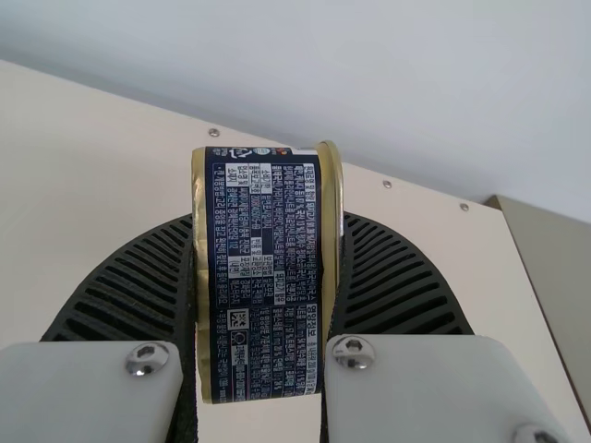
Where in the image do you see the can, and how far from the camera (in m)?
(263, 277), 0.109 m

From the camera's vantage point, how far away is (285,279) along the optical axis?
0.361 ft

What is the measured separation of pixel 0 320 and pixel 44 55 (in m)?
0.35

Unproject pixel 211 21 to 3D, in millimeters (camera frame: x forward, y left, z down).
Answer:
(422, 99, -234)

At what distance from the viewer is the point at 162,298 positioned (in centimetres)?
8.5

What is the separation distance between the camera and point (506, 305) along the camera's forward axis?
0.50m

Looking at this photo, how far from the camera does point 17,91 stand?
0.41m

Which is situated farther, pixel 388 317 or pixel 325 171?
pixel 325 171

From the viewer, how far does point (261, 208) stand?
0.11m

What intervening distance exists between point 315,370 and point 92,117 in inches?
17.03

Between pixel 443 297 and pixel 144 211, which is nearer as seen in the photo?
pixel 443 297

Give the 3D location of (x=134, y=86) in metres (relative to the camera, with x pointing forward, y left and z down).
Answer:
(0.488, 0.220, -0.183)

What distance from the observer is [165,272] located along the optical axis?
9.4cm

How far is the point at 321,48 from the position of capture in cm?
44.5

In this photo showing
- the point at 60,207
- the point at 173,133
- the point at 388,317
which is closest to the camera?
the point at 388,317

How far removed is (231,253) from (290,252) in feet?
0.06

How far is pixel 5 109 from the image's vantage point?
1.280 feet

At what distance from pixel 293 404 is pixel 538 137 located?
0.52 meters
